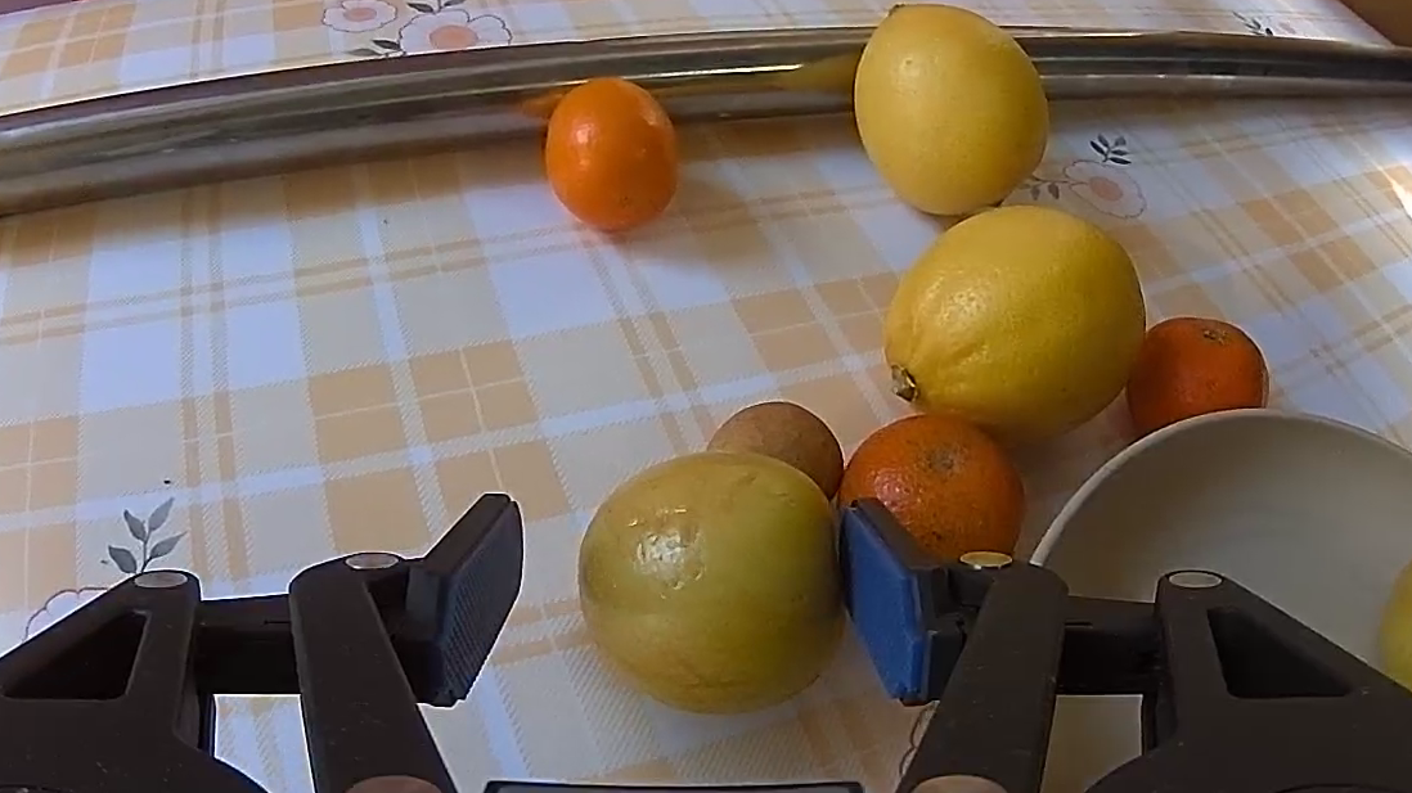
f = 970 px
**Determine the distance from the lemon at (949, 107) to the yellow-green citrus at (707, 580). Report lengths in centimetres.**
About 15.8 centimetres.

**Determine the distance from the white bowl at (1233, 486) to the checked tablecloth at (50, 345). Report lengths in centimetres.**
About 28.8 centimetres.

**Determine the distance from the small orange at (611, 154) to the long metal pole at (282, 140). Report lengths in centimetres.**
About 9.1 centimetres.

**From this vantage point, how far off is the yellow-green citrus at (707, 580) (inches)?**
Close to 5.5 inches.

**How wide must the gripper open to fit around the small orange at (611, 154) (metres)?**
0.035 metres, roughly.

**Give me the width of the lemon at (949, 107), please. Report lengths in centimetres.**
Probably around 5.9 centimetres.

